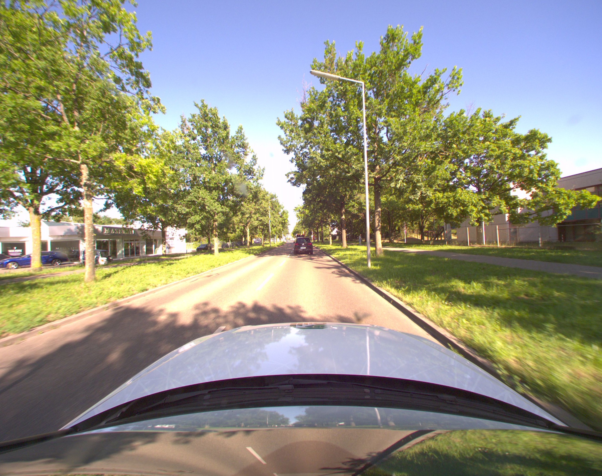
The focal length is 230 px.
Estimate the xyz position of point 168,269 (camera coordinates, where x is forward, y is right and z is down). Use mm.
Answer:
(12471, -7579, 1792)

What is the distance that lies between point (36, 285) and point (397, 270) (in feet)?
43.0

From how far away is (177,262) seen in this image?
1604 cm

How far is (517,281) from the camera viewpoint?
6.13m

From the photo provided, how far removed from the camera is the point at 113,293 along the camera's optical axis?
21.1 feet

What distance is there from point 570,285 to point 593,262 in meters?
4.79

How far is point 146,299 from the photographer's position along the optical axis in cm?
649

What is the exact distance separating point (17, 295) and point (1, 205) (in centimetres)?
1184

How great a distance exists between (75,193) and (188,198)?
730cm

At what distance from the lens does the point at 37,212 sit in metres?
13.8

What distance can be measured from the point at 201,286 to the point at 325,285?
14.4 ft

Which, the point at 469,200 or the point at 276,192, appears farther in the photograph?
the point at 276,192

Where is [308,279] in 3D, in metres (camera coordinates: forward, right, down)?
(8.55, 0.10, 1.58)

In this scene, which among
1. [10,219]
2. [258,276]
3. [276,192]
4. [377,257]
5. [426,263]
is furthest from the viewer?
[276,192]

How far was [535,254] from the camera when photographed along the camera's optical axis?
10.8 metres

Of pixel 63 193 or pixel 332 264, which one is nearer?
pixel 332 264

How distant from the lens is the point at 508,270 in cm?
776

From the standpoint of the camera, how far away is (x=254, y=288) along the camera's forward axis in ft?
22.4

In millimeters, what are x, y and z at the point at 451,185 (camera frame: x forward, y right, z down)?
(25200, 16408, -5673)

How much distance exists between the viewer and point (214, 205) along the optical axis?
1762 centimetres

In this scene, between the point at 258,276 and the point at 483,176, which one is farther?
the point at 483,176

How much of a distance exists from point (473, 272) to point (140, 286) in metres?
11.0

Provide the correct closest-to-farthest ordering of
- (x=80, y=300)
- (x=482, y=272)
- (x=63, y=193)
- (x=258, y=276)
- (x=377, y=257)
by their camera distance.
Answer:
(x=80, y=300)
(x=482, y=272)
(x=258, y=276)
(x=377, y=257)
(x=63, y=193)
